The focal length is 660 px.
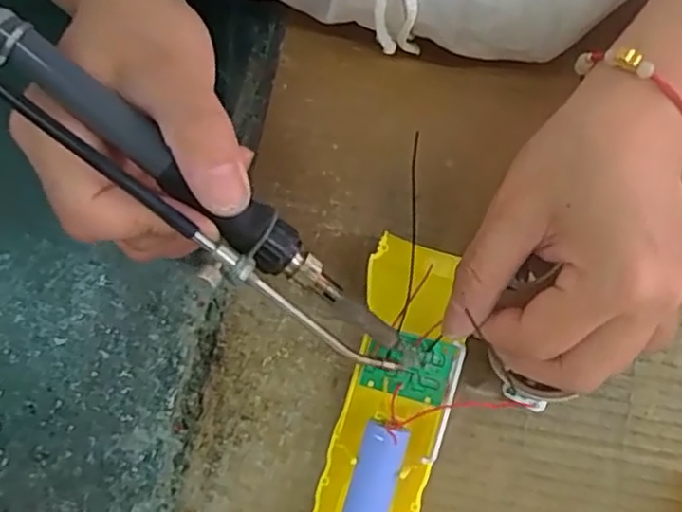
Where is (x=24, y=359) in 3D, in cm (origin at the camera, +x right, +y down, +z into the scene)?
(-13.8, 4.5, 30.4)

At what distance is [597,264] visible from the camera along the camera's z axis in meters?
0.209

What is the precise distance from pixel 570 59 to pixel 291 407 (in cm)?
20.0

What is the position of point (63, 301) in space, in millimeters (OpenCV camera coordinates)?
(-124, 20, 308)

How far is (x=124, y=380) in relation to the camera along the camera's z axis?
30.1 cm

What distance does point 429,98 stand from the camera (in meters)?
0.302

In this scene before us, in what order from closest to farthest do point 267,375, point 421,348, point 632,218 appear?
point 632,218 < point 421,348 < point 267,375

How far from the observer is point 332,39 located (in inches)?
12.40

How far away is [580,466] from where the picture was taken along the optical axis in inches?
11.05

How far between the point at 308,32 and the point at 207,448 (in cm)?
19.6

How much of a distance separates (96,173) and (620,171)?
0.172 metres

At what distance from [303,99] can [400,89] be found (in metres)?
0.047

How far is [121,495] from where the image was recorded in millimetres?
293

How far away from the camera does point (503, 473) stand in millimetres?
283

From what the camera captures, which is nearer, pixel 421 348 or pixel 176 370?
pixel 421 348

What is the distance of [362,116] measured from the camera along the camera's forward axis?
308mm

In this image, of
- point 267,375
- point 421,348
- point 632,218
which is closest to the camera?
point 632,218

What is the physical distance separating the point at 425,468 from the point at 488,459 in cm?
3.6

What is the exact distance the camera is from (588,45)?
287 millimetres

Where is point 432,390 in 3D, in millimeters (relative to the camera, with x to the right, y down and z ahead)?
(38, 53, 265)

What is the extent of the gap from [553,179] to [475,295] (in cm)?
5.1

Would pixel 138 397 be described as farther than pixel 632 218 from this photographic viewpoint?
Yes

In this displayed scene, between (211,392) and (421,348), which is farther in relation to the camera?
(211,392)
